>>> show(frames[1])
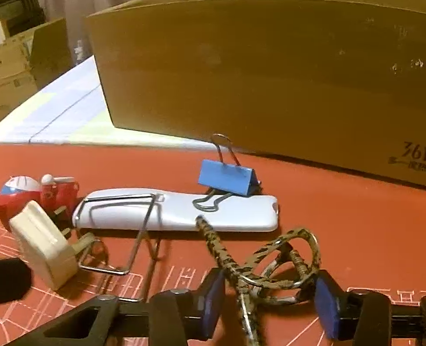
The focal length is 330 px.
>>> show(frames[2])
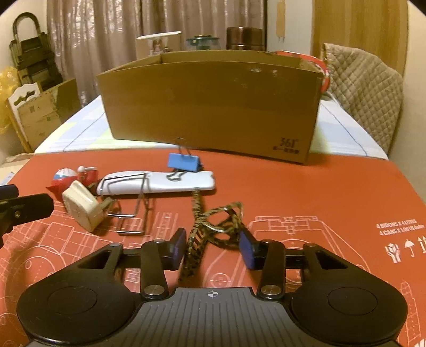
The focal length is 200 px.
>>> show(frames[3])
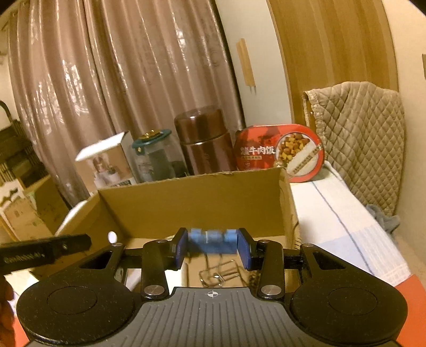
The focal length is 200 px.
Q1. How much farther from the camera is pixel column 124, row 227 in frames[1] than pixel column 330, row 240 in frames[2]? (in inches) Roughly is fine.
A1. 2 inches

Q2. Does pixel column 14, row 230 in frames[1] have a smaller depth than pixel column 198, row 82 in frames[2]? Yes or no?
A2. yes

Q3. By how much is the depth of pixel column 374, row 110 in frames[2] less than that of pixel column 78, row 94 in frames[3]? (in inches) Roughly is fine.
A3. 23 inches

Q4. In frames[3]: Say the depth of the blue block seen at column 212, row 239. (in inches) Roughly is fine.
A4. 5 inches

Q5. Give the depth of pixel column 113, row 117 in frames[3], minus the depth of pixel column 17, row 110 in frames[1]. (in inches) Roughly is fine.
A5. 27 inches

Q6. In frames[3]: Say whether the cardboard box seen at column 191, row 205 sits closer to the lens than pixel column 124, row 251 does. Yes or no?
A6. no

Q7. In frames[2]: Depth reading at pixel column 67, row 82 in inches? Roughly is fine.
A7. 33 inches

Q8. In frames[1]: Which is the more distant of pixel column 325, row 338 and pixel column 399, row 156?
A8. pixel column 399, row 156

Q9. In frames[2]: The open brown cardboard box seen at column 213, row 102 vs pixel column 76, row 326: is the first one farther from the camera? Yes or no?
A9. yes

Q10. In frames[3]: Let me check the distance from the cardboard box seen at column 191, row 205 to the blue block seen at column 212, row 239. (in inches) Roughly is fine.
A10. 8 inches

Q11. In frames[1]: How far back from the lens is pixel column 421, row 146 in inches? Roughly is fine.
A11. 8 inches

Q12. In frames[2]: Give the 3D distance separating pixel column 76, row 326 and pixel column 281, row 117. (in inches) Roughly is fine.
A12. 10 inches

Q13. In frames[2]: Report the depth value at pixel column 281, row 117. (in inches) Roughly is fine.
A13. 9 inches

